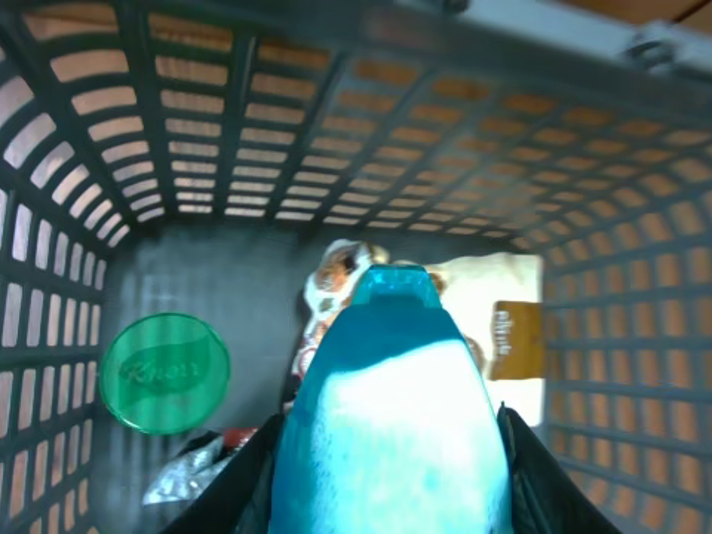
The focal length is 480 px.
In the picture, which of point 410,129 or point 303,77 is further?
point 410,129

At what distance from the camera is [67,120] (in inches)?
8.19

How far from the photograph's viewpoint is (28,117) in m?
0.19

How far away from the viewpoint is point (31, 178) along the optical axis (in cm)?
21.1

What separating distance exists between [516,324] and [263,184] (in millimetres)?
247

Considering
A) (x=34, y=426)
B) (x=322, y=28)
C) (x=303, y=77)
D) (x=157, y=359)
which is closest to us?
(x=322, y=28)

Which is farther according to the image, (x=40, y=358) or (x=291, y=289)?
(x=291, y=289)

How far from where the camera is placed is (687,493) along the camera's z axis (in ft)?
0.98

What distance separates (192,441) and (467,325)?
0.737ft

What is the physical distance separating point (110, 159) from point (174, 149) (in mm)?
30

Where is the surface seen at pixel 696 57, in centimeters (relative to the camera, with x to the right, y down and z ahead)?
(14.3, -8.8, 19.0)

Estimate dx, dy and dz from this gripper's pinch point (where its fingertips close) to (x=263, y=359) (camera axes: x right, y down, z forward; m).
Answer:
(-0.075, 0.035, 0.268)

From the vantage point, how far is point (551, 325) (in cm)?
41.6

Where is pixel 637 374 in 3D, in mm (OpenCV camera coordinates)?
(209, 80, 341)

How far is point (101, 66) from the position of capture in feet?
0.62

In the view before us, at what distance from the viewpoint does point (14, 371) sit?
212 millimetres

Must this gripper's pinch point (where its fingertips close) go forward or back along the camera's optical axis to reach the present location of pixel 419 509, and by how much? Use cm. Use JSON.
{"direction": "back", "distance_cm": 2.3}

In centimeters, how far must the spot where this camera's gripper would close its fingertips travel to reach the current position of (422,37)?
14.5

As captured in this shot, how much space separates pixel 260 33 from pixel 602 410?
35.7 centimetres

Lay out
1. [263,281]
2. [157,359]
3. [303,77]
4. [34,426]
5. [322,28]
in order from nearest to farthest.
[322,28] → [303,77] → [34,426] → [157,359] → [263,281]

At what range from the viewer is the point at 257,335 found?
36.5 centimetres

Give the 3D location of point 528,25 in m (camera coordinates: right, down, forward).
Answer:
(0.065, -0.090, 0.174)

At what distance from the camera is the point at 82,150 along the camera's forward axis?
0.748ft

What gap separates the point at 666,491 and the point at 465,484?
0.33 metres

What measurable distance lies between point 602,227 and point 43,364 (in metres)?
0.37

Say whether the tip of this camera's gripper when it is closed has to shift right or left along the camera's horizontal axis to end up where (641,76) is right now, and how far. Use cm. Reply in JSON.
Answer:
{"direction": "right", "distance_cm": 11.5}
